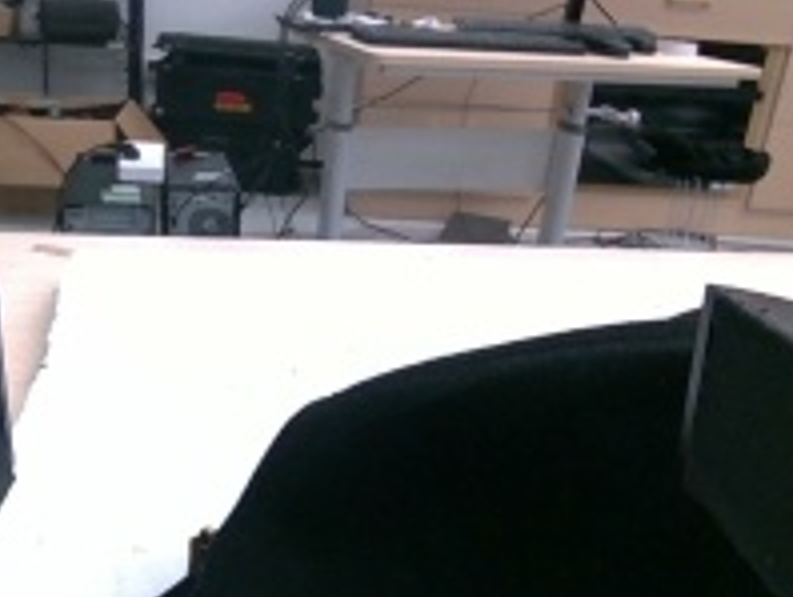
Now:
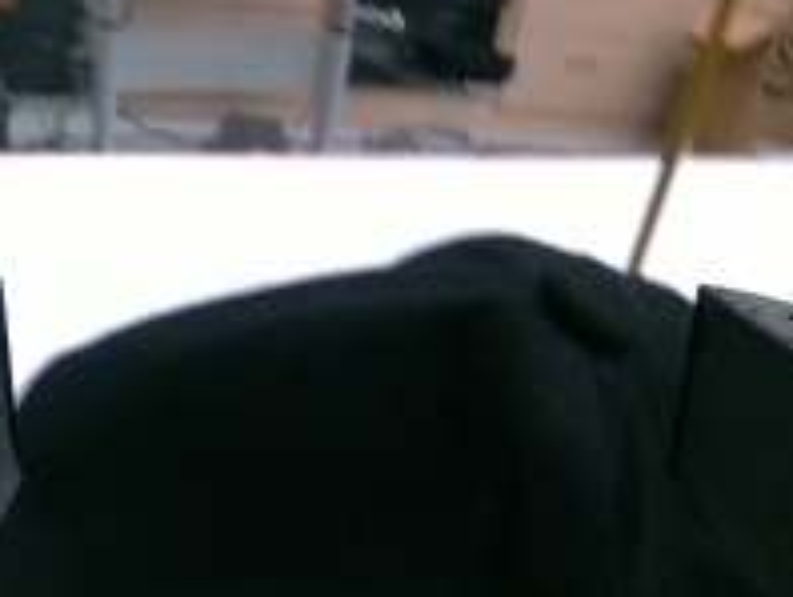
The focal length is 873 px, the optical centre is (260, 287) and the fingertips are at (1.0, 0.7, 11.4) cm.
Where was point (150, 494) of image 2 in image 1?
[401, 532]
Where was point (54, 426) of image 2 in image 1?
[304, 464]
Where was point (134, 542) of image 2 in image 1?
[384, 577]
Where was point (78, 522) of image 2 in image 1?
[331, 554]
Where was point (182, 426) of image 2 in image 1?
[433, 467]
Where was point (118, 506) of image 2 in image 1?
[369, 542]
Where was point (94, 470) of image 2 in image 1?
[347, 506]
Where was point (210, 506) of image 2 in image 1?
[460, 547]
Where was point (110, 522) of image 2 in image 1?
[361, 556]
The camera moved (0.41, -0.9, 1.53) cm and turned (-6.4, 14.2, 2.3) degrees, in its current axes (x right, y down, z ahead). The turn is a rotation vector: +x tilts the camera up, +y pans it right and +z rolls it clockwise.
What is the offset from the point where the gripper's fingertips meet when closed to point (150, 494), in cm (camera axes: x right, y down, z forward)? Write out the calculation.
Same point in image 1: (401, 532)
Lens distortion: small
Without the rotation = (401, 532) rotated by (6.4, -14.2, -2.3) degrees = (190, 426)
Parallax in y = 426 - 494 = -68 px
Pixels from centre = 426 - 287 = 139 px
Depth = (focal length * move down - pixels from centre * move ahead) / parallax = (873 * (-0.9) - 139 * 1.53) / (-68) = (-785.7 - 212.67) / (-68) = -998.37 / (-68) = 14.7 cm
Right of the camera = (x - centre x) * depth / focal length = (150 - 260) * 14.7 / 873 = -1.9 cm
Down from the camera = (y - centre y) * depth / focal length = (494 - 287) * 14.7 / 873 = 3.5 cm
From the fingertips = (right, down, depth) - fingertips = (-1.9, 3.5, 14.7) - (1.0, 0.7, 11.4) = (-2.9, 2.8, 3.3) cm
Is that point where the fingertips would close? no
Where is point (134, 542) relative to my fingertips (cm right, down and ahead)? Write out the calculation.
Same point in image 1: (384, 577)
Lens distortion: small
Without the rotation = (384, 577) rotated by (6.4, -14.2, -2.3) degrees = (175, 470)
Parallax in y = 470 - 542 = -72 px
Pixels from centre = 470 - 287 = 183 px
Depth = (focal length * move down - pixels from centre * move ahead) / parallax = (873 * (-0.9) - 183 * 1.53) / (-72) = (-785.7 - 279.99) / (-72) = -1065.69 / (-72) = 14.8 cm
Right of the camera = (x - centre x) * depth / focal length = (134 - 260) * 14.8 / 873 = -2.1 cm
Down from the camera = (y - centre y) * depth / focal length = (542 - 287) * 14.8 / 873 = 4.3 cm
From the fingertips = (right, down, depth) - fingertips = (-2.1, 4.3, 14.8) - (1.0, 0.7, 11.4) = (-3.1, 3.6, 3.4) cm
Is that point where the fingertips would close? no
